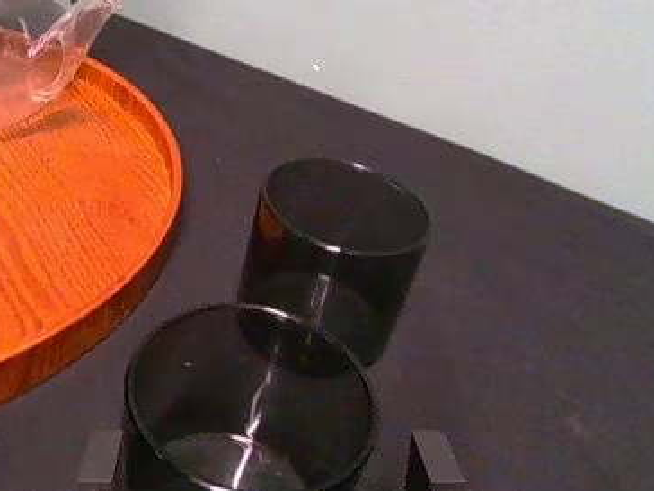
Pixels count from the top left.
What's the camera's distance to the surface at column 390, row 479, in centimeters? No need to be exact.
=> About 24 centimeters from the camera.
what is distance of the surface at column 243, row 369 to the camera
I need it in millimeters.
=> Approximately 209 millimeters.
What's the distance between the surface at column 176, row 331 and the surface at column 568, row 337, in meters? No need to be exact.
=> Best guess: 0.21 meters.
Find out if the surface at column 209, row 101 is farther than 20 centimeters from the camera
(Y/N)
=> Y
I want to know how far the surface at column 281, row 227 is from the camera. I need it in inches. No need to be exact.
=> Roughly 10 inches.
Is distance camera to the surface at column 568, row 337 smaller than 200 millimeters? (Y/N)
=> N
